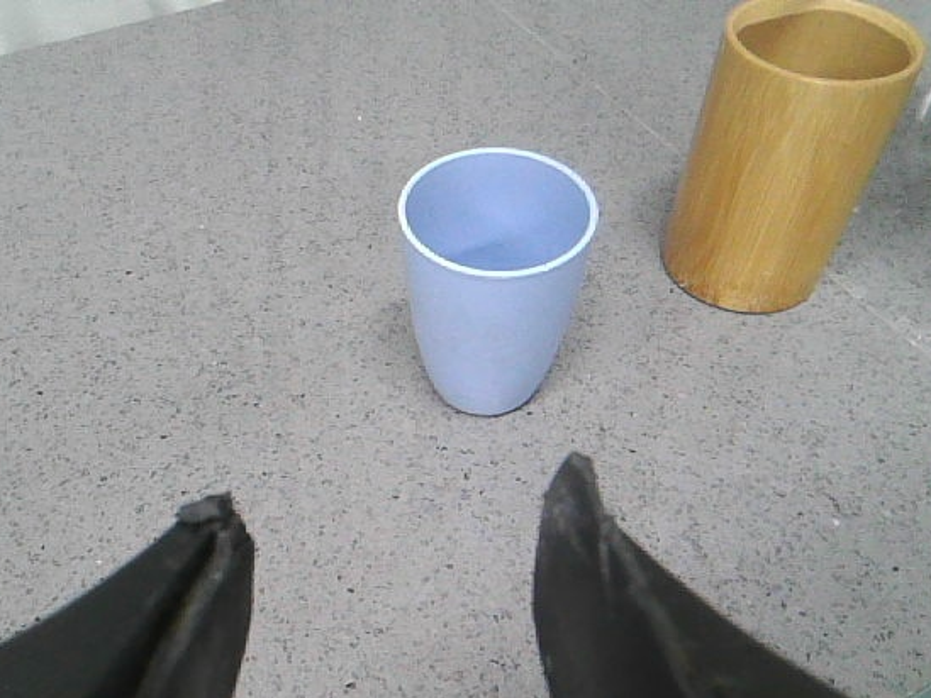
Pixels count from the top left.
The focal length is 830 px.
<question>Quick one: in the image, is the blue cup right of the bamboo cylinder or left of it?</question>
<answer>left</answer>
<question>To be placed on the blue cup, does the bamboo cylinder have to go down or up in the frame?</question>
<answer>down</answer>
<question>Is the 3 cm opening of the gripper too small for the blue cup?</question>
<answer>Yes.</answer>
